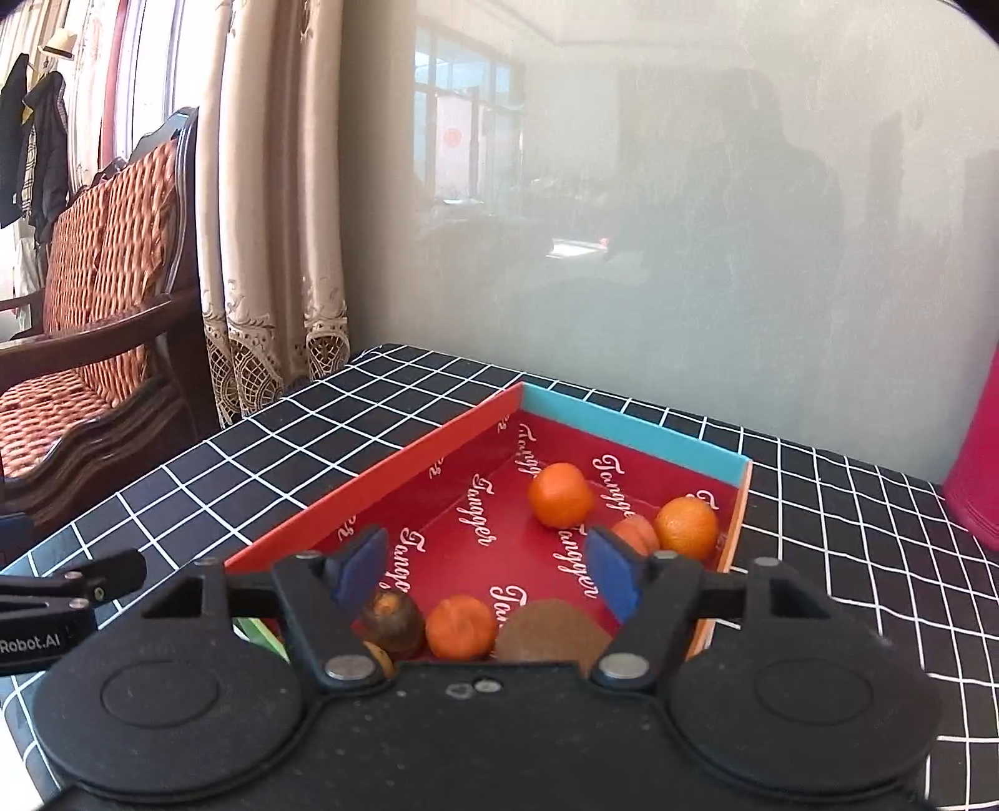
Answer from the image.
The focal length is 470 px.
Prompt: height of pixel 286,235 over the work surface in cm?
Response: 13.6 cm

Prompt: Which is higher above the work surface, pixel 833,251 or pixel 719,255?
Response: Pixel 833,251

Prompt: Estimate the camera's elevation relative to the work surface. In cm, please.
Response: 19.0 cm

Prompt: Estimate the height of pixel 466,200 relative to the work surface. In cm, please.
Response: 17.4 cm

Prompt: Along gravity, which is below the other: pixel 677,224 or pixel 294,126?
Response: Pixel 677,224

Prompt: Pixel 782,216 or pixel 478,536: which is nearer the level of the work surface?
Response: Pixel 478,536

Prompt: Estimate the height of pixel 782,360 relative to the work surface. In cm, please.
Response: 6.5 cm

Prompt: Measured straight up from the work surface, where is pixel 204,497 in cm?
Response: 0.0 cm

